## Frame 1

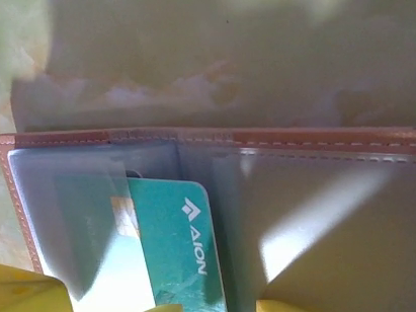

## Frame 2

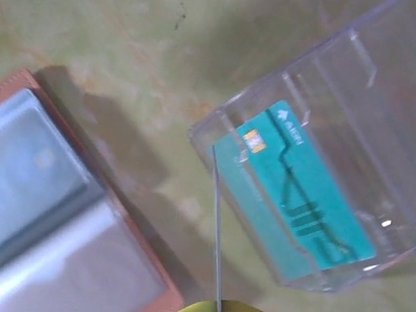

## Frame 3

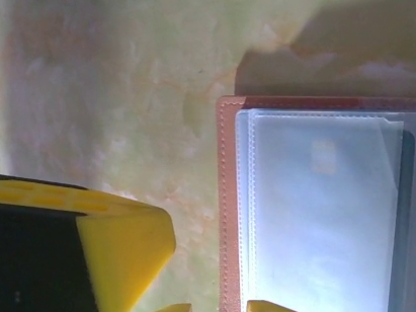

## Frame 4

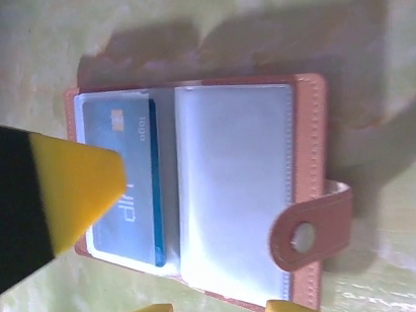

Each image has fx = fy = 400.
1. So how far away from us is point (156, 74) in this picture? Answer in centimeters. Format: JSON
{"result_cm": 20.5}
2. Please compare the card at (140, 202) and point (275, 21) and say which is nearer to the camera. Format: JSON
{"result": "point (275, 21)"}
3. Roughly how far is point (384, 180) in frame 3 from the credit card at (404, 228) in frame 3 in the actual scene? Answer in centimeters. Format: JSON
{"result_cm": 1.5}
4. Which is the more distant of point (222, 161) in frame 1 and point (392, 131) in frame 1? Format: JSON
{"result": "point (222, 161) in frame 1"}
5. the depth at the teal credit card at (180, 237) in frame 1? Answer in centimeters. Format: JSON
{"result_cm": 9.2}
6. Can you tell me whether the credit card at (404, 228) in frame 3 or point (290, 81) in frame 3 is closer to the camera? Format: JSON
{"result": "credit card at (404, 228) in frame 3"}
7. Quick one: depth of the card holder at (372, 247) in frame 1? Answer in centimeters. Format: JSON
{"result_cm": 7.9}
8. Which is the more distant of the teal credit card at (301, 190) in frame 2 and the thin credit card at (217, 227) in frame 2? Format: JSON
{"result": "thin credit card"}
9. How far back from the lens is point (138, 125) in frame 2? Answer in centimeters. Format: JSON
{"result_cm": 22.6}
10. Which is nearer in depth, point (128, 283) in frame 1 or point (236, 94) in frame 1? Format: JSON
{"result": "point (236, 94) in frame 1"}
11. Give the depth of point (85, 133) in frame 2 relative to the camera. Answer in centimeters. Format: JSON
{"result_cm": 22.6}
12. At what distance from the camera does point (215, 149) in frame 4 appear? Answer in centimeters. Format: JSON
{"result_cm": 17.4}
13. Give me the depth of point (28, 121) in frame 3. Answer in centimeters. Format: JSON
{"result_cm": 29.9}
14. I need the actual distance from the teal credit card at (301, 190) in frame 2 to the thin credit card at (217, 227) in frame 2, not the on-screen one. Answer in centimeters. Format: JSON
{"result_cm": 5.8}
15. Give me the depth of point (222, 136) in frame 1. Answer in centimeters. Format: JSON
{"result_cm": 9.1}
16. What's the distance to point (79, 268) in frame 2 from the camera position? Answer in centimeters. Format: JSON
{"result_cm": 20.9}
